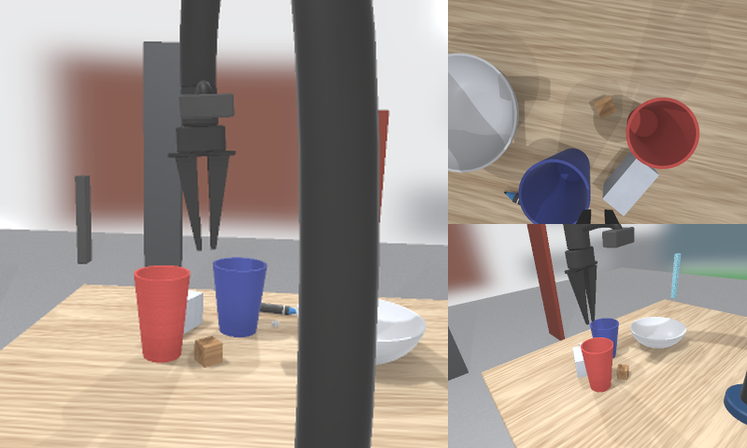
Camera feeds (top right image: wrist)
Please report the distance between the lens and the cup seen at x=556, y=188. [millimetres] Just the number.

250

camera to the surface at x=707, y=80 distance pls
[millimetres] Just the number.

262

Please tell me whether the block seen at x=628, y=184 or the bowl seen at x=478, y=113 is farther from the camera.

bowl

